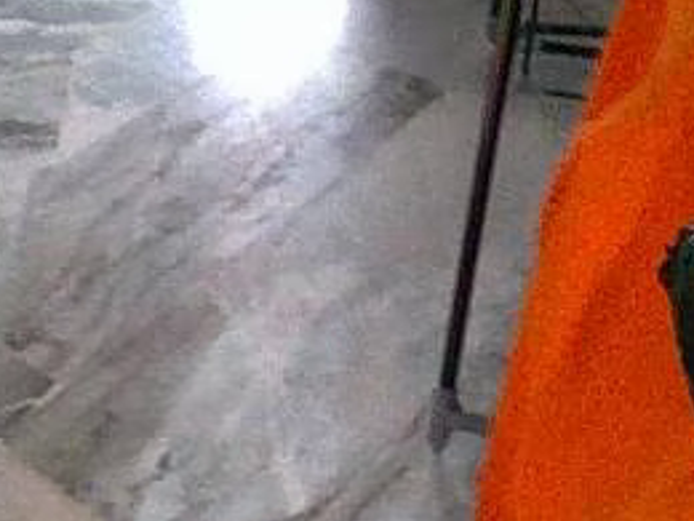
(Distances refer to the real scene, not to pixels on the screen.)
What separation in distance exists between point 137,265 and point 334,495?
0.375 meters

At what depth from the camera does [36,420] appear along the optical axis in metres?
1.050

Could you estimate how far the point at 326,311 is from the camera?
118.2 centimetres

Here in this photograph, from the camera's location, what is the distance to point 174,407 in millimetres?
1073

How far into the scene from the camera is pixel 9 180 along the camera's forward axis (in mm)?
1327

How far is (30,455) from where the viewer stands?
1018mm

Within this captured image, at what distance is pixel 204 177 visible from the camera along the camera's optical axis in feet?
4.427

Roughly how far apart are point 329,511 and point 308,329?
0.227 meters

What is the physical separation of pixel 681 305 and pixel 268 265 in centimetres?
113.5

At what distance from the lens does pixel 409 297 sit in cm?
120.6

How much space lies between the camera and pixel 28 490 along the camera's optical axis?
990mm

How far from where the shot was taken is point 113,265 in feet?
4.001

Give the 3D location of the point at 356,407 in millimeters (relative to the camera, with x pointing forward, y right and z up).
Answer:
(1086, 7, -144)

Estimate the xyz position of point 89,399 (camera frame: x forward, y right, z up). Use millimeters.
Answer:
(1075, -259, -139)

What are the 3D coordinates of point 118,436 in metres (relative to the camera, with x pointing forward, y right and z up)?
(1.043, -0.222, -0.170)

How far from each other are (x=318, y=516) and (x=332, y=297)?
284 millimetres
